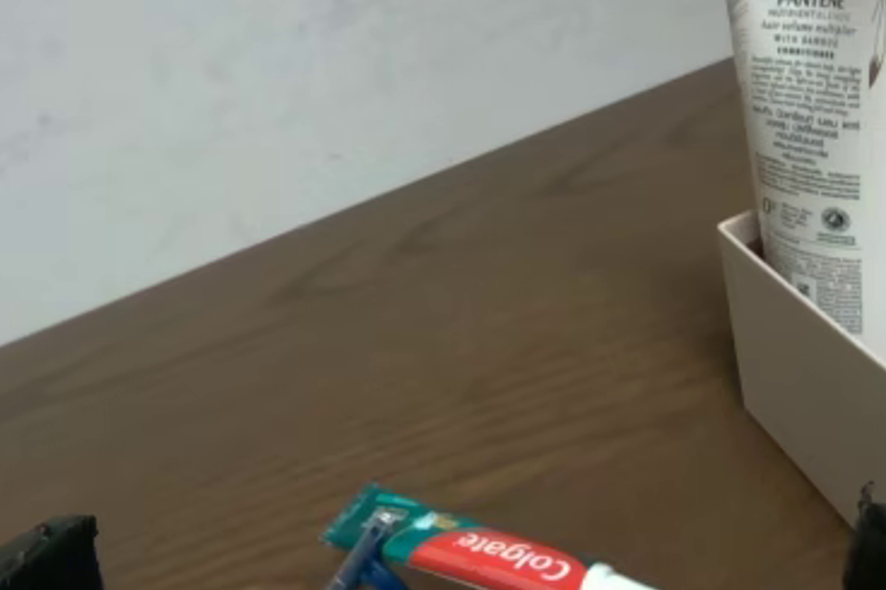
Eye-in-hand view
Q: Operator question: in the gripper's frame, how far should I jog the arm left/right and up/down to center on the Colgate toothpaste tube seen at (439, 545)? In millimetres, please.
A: 7mm left; 149mm down
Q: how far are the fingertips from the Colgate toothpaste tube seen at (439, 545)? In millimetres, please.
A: around 210mm
